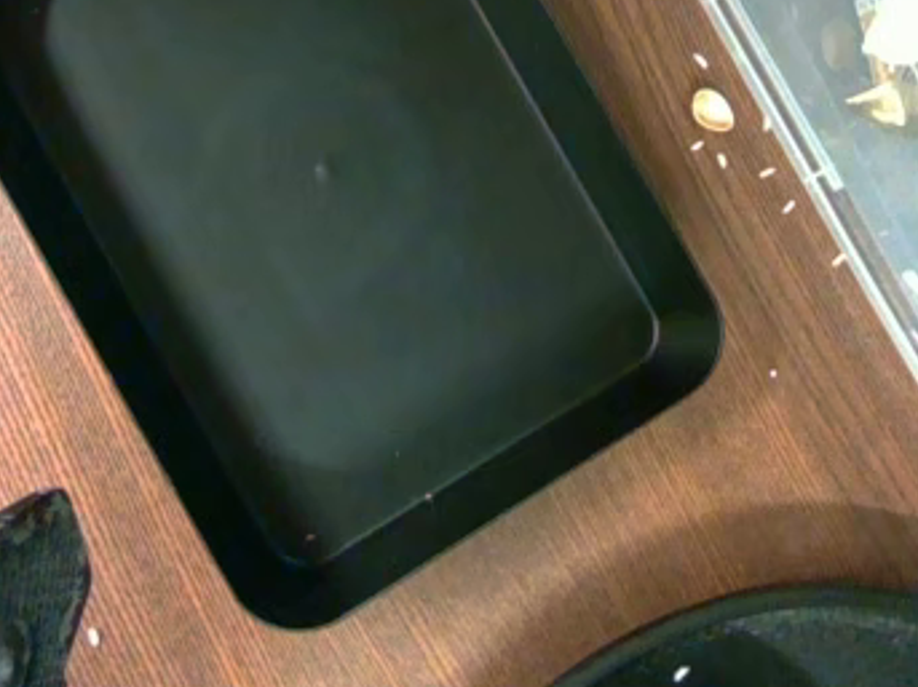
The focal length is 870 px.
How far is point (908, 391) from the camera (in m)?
0.366
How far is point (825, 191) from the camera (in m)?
0.367
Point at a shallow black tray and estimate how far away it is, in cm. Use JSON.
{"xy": [354, 233], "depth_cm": 32.9}
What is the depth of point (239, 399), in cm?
31.5
